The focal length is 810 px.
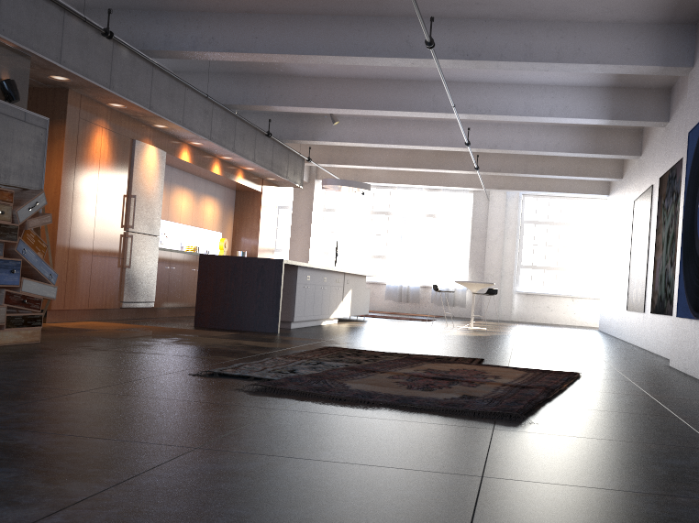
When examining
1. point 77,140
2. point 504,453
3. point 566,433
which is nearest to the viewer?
point 504,453

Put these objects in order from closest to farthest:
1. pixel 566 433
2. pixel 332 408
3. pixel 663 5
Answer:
1. pixel 566 433
2. pixel 332 408
3. pixel 663 5

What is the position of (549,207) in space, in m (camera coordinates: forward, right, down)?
(23.59, 5.87, -1.60)

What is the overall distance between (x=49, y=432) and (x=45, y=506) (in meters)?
1.09

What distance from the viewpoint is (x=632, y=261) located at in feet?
48.7

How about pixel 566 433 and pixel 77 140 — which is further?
pixel 77 140

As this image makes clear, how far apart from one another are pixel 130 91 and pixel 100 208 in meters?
1.54

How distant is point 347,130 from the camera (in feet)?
52.3

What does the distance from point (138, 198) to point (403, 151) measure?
8.51 meters

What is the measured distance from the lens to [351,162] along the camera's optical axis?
1886cm

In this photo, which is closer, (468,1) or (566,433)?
(566,433)

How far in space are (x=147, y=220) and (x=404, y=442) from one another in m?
8.76

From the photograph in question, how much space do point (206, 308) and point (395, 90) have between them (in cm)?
464

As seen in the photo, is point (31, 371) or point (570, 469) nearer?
point (570, 469)

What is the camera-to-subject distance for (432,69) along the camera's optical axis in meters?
12.0

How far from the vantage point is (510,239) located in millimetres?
23508

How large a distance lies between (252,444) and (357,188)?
13.3 metres

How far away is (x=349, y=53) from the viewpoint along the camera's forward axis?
9980 millimetres

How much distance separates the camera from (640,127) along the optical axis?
575 inches

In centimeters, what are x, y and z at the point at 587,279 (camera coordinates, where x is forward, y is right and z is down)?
(2326, 695, 53)

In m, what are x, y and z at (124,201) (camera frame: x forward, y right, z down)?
(11.10, -2.98, -0.80)

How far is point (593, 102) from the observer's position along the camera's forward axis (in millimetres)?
12122

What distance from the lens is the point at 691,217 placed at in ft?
28.1
